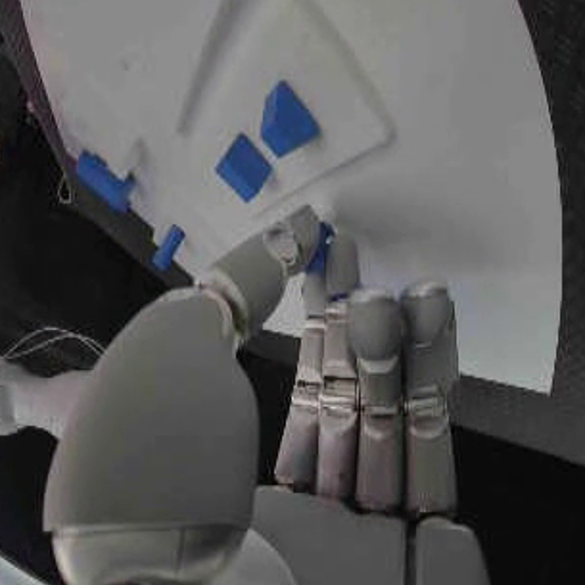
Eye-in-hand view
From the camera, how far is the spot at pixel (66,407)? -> 0.345 metres
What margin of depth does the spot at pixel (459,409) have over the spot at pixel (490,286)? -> 0.126 metres
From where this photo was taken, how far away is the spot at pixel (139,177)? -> 0.223 metres
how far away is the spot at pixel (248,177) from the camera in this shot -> 0.115 metres
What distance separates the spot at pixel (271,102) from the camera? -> 0.087 metres
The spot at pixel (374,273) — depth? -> 0.158 metres
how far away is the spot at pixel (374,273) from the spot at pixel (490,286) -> 0.068 metres
